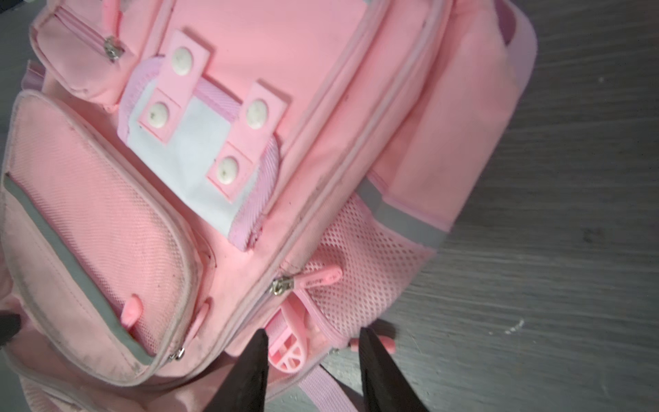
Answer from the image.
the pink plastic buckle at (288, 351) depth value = 0.133 m
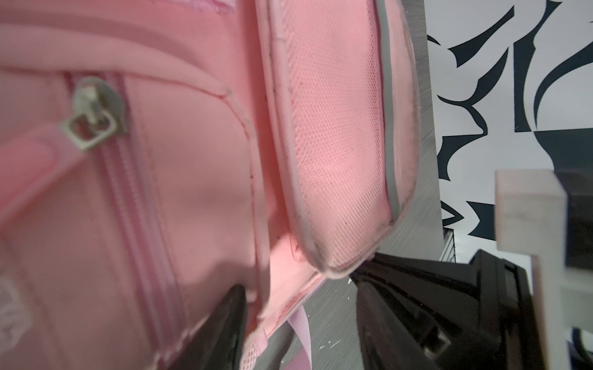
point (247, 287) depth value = 0.091 m
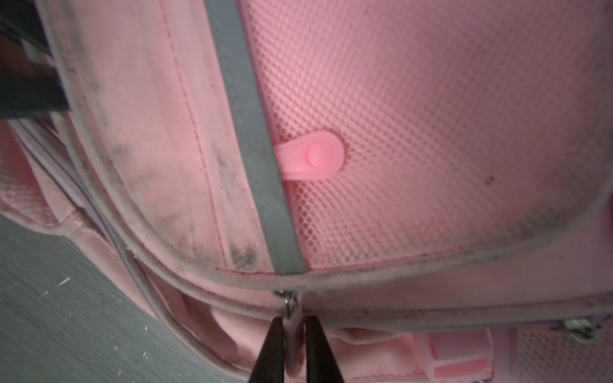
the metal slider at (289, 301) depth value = 0.086 m
